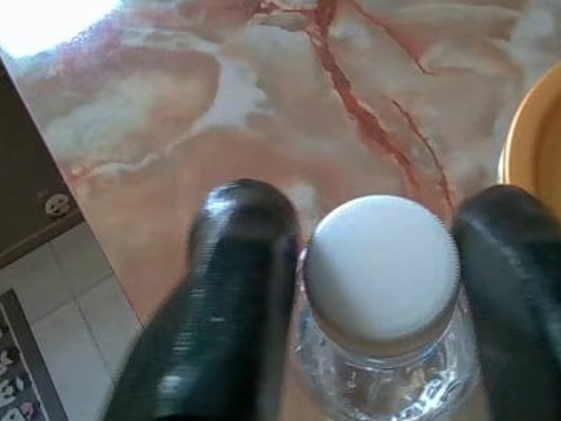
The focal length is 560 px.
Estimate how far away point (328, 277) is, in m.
0.095
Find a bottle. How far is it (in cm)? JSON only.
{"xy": [384, 345], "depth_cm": 9.2}
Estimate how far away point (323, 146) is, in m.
0.258
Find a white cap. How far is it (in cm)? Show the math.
Pixel: (381, 262)
Endpoints: (381, 195), (381, 356)
Apparent size = 356 - 195 = 161 px
Real size ≈ 2.8 cm
Distance = focal length × real size / apparent size = 560 × 2.8 / 161 = 9.7 cm
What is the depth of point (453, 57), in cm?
27.7
